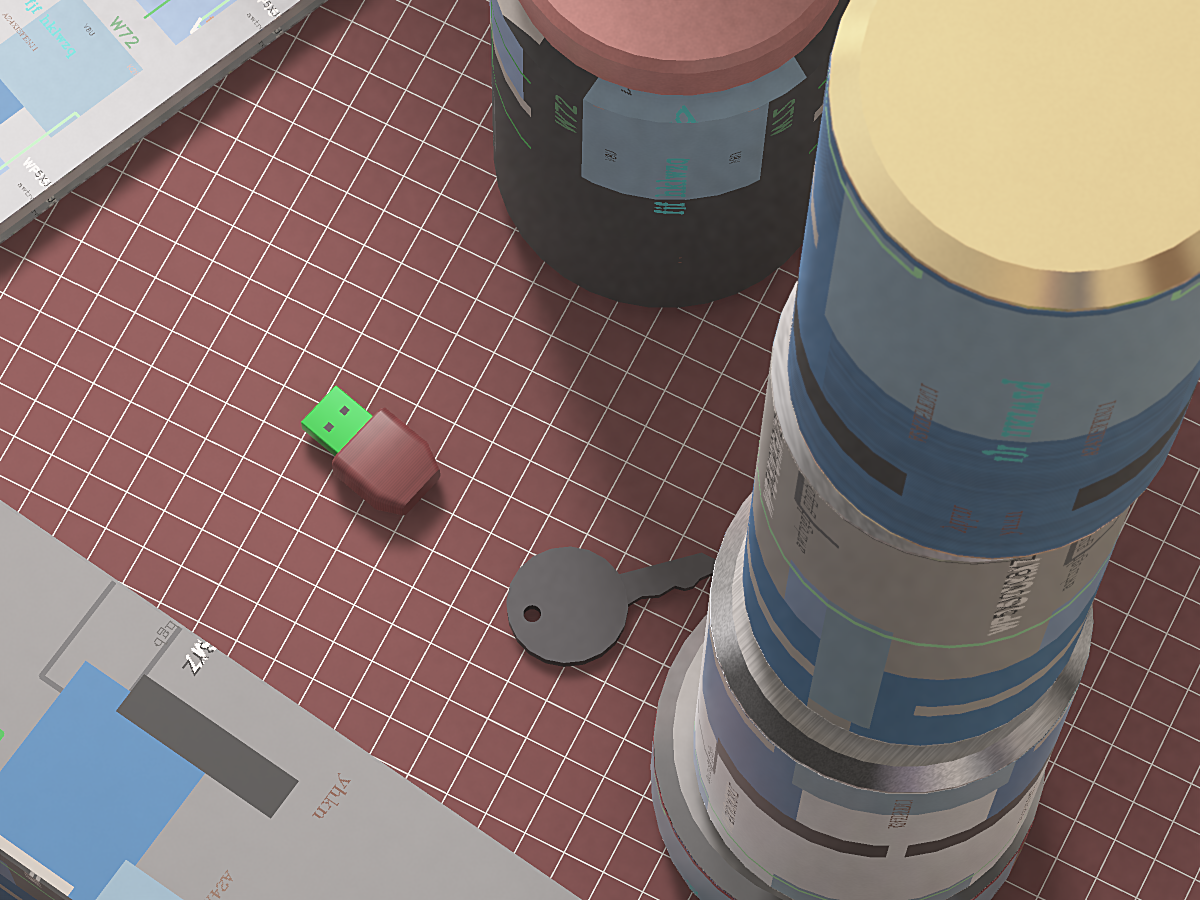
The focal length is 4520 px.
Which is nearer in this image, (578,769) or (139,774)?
(139,774)

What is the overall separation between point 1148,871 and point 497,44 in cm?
23.2

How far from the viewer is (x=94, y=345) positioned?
103.9cm

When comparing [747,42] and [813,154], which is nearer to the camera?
[747,42]

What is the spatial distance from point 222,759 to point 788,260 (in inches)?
7.82

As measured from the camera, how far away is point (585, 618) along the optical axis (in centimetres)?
101.5

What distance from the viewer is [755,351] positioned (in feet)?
3.41

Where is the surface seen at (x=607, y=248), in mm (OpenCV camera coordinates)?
(2, -45, 1009)

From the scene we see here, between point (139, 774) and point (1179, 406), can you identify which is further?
point (139, 774)

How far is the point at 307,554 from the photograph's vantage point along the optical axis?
1023mm

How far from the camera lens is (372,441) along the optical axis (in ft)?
3.35

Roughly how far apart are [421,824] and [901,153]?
32.7 cm

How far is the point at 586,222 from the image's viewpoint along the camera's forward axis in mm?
1000

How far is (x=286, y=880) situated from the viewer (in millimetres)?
925

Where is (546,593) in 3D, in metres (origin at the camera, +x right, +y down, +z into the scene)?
(-0.012, 0.032, 1.017)

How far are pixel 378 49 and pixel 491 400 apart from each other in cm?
9.2

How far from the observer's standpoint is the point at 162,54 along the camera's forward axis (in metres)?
1.05
